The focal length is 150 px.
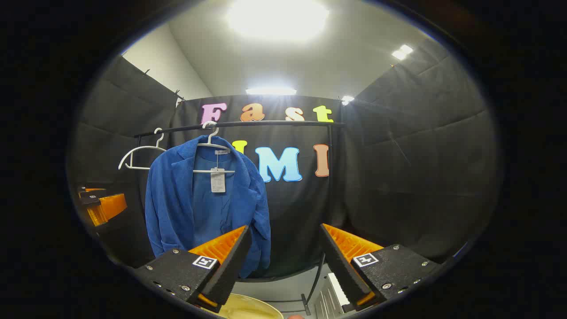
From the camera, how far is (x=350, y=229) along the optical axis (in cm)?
94.5

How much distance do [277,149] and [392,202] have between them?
0.92 meters

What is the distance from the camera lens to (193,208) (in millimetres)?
357

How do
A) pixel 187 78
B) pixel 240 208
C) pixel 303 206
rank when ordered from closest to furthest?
pixel 240 208, pixel 303 206, pixel 187 78

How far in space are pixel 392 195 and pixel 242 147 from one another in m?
1.13

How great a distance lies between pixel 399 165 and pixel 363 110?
0.63 meters

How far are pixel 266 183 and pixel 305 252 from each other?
2.566ft

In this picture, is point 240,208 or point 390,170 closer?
point 240,208

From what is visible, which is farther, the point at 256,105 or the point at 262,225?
the point at 256,105

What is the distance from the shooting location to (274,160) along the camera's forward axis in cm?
106.7

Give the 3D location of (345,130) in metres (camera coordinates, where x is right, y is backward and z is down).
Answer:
(0.562, -1.194, -0.344)

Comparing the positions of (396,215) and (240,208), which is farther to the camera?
(396,215)

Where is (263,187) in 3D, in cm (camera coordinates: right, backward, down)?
(-8.0, -52.3, 10.3)

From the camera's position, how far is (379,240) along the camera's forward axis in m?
0.64

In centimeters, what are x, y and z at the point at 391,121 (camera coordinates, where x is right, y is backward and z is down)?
(70.2, -70.2, -31.2)

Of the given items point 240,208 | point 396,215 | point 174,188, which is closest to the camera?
point 174,188

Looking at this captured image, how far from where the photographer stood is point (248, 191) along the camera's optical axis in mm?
450

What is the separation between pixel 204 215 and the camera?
0.40m

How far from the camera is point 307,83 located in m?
2.29

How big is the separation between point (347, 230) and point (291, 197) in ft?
1.92

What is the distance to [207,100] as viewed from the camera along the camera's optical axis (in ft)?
3.82

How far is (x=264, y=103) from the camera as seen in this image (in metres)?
1.25

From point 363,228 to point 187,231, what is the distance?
1051mm
